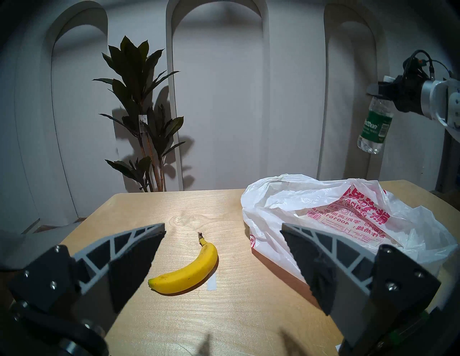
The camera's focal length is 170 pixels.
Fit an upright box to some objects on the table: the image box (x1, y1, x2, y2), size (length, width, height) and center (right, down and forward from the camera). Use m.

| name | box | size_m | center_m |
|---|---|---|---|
| yellow banana | [148, 233, 218, 294] | [0.114, 0.053, 0.030] | [-0.066, 0.152, 0.267] |

